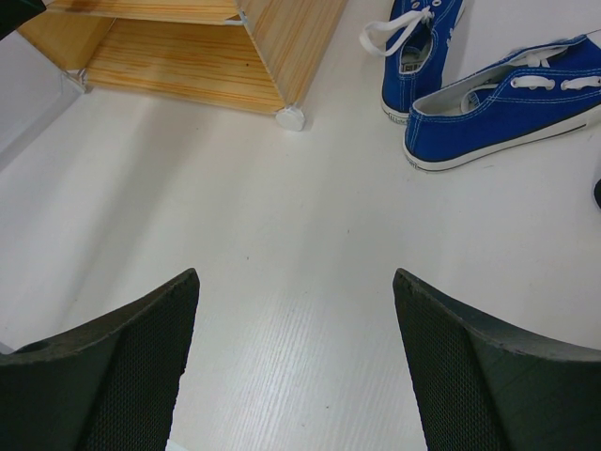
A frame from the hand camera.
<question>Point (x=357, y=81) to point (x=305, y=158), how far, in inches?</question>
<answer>About 4.9in.</answer>
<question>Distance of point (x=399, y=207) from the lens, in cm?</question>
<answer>About 40.0cm.</answer>
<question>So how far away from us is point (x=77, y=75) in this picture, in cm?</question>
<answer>About 61.0cm.</answer>
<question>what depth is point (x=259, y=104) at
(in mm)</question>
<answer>About 482mm.</answer>
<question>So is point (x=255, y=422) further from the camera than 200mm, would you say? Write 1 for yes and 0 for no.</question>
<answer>1</answer>
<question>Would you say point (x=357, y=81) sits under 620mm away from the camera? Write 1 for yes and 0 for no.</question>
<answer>1</answer>
